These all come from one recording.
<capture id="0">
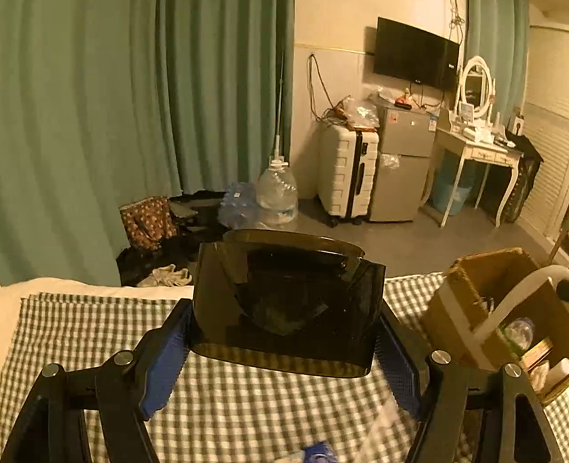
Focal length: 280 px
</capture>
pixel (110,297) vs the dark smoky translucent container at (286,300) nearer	the dark smoky translucent container at (286,300)
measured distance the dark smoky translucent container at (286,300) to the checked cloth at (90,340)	46.0 centimeters
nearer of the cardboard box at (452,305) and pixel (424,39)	the cardboard box at (452,305)
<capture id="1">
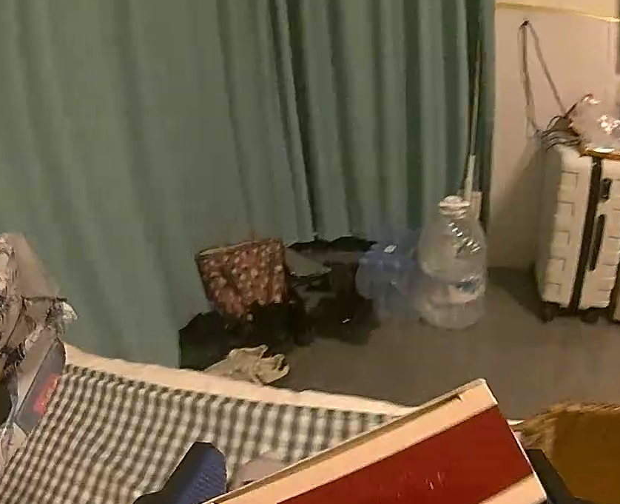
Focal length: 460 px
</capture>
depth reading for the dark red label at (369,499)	7.9 centimeters
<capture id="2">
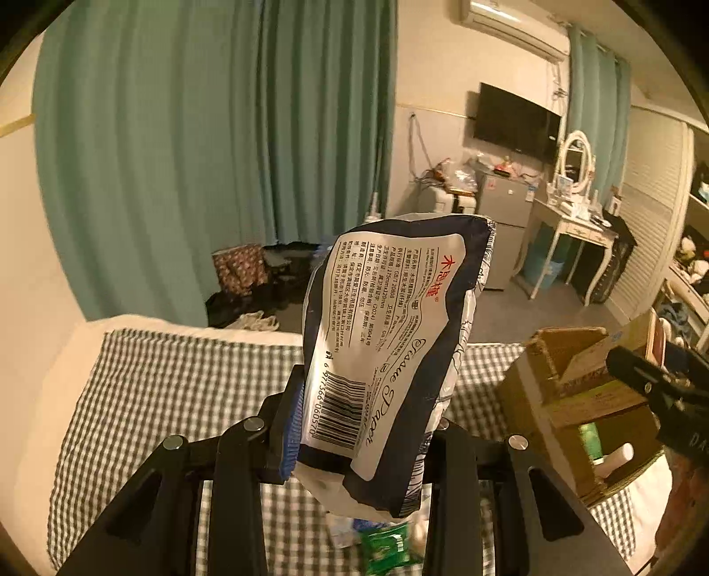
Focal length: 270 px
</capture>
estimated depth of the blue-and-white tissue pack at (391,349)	8.9 centimeters
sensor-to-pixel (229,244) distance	159.8 centimeters
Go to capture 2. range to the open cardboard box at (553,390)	25.9 centimeters
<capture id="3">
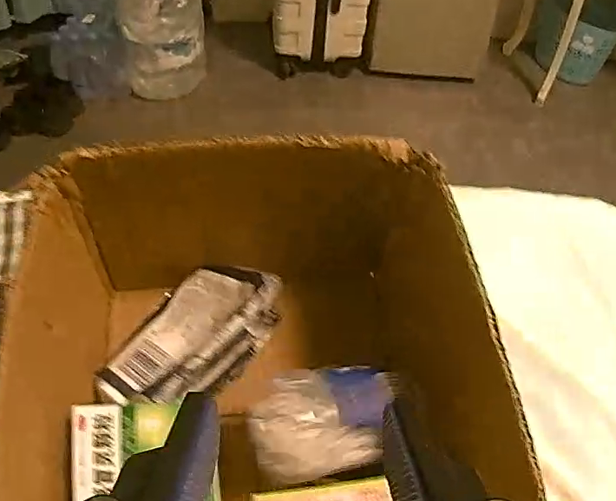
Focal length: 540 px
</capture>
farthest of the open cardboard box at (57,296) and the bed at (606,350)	the bed
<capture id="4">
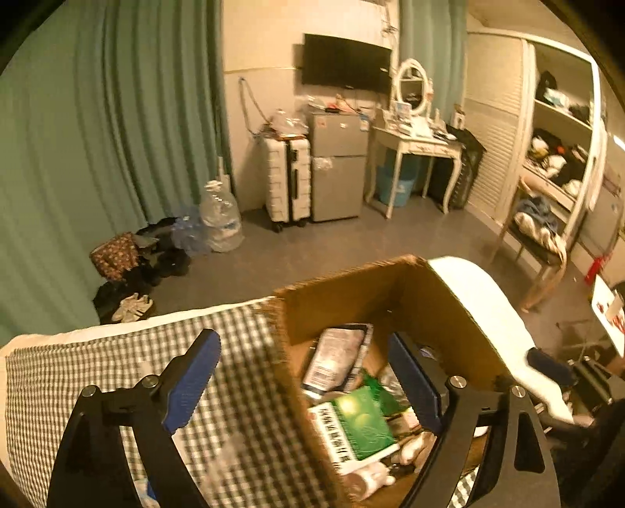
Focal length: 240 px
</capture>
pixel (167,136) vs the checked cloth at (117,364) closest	the checked cloth at (117,364)
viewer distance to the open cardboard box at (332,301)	33.1 centimeters
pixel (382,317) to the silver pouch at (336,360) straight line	12.5 centimeters
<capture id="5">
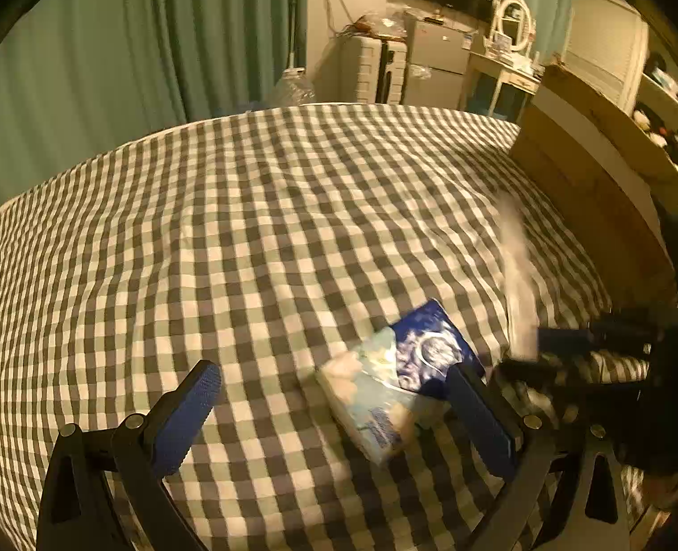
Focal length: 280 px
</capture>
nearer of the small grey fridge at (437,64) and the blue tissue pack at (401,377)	the blue tissue pack
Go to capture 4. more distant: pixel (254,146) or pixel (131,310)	pixel (254,146)
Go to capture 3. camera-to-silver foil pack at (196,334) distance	34.3 centimeters
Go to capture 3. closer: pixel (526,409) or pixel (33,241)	pixel (33,241)
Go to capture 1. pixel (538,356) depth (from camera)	137.9 centimeters
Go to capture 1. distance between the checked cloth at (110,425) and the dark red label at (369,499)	52.3 centimeters
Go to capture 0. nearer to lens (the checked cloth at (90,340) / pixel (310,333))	pixel (310,333)
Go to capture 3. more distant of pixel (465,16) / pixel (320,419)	pixel (465,16)
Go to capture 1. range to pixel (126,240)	125.3 centimeters
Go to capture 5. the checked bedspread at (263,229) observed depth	18.9 centimeters
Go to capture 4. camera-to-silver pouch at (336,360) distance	33.0 centimeters
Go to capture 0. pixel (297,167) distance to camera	202.3 centimeters
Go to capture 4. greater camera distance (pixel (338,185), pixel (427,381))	pixel (338,185)
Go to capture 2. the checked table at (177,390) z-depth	38.8 centimeters
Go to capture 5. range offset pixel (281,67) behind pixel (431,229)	120.5 centimeters
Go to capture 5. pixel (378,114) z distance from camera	30.2 centimeters
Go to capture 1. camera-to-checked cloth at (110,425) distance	50.2 centimeters
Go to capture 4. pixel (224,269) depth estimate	140.7 centimeters
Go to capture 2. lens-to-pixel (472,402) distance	40.2 centimeters
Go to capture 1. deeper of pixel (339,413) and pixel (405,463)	pixel (339,413)
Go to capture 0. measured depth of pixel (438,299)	39.7 centimeters
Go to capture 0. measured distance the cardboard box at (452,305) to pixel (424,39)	200.4 centimeters
